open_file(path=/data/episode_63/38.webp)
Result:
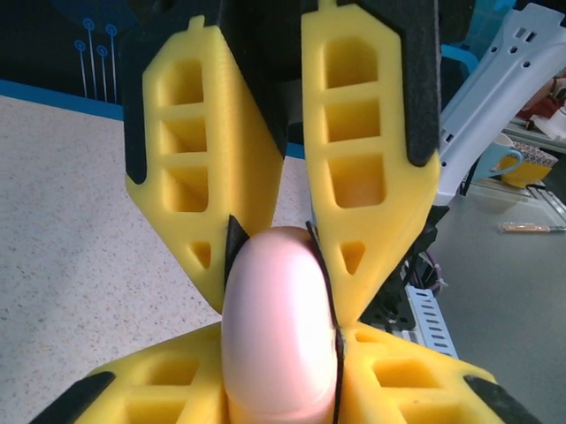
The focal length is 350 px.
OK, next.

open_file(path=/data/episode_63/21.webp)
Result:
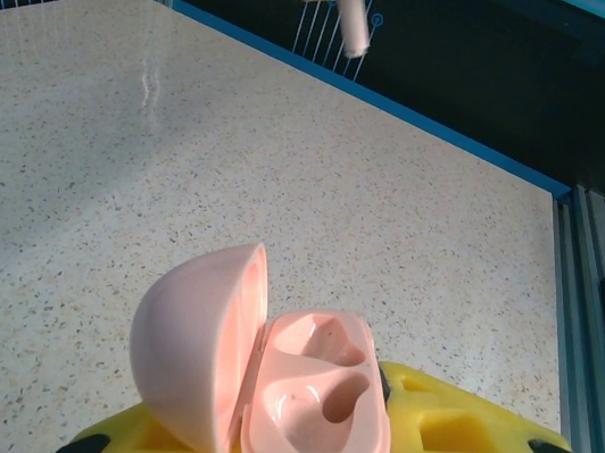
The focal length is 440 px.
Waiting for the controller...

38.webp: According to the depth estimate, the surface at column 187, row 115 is 7.3 centimetres from the camera.
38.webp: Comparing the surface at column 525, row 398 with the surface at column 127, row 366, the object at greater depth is the surface at column 525, row 398.
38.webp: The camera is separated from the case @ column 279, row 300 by 5.7 centimetres.
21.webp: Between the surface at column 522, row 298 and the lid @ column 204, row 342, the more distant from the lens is the surface at column 522, row 298.
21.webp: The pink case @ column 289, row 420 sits 6.4 centimetres from the camera.
